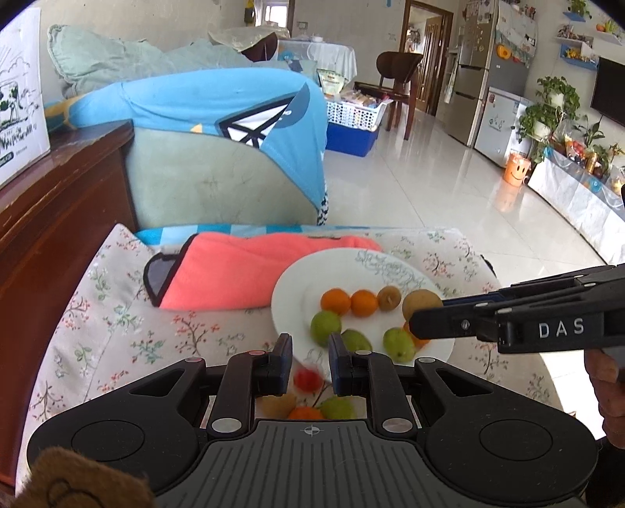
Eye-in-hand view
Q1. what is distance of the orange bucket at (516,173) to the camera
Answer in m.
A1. about 1.844 m

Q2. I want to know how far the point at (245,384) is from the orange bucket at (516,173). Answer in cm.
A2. about 256.2 cm

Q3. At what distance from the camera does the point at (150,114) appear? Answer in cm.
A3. about 33.3 cm

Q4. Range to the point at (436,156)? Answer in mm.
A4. about 2090 mm

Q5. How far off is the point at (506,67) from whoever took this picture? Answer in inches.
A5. about 76.1 in

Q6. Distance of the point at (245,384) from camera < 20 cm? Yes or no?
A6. yes

